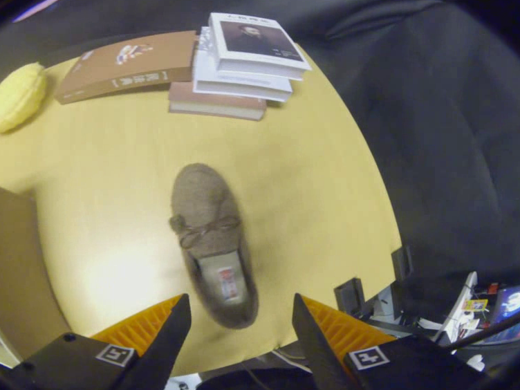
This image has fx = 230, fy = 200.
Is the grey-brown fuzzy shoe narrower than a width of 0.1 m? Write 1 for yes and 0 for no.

1

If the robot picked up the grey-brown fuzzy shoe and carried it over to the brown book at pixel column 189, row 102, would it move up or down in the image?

up

